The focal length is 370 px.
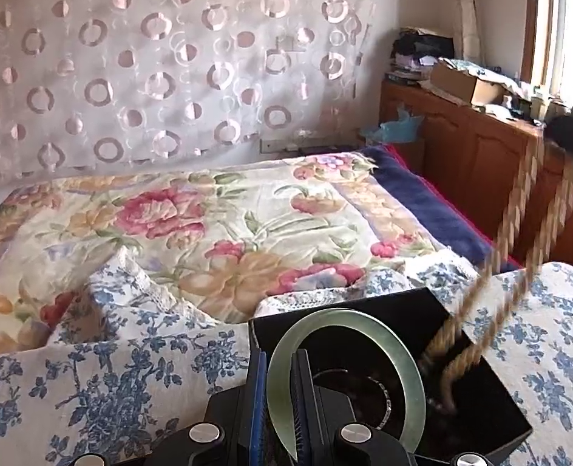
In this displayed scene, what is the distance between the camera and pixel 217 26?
5.551 ft

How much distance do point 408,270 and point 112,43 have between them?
5.633 feet

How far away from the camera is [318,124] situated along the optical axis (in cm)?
209.8

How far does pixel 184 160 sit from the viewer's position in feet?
6.561

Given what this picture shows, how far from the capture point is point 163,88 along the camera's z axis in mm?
1766

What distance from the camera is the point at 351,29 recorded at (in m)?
1.871

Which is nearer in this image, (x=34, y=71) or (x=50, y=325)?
(x=50, y=325)

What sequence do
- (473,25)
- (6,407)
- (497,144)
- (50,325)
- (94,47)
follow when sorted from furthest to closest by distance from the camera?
(473,25)
(94,47)
(497,144)
(50,325)
(6,407)

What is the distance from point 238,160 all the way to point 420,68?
1.169 meters

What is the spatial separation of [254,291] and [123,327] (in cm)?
27.8

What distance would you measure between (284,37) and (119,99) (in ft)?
3.014

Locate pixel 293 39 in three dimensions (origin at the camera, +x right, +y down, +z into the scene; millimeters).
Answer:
(41, -1053, 1833)

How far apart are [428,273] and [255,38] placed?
1.570 meters

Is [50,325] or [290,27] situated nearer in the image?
[50,325]

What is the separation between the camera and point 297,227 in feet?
3.252

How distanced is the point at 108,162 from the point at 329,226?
142.5cm

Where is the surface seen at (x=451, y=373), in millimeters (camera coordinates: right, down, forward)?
(101, 83, 198)

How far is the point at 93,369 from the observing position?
0.239 m

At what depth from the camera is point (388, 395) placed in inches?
7.87

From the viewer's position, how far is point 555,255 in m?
1.174

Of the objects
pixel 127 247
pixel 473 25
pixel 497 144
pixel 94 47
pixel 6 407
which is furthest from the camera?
pixel 473 25

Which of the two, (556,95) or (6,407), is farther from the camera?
(556,95)

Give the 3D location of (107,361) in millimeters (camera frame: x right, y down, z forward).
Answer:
(-135, 95, 246)
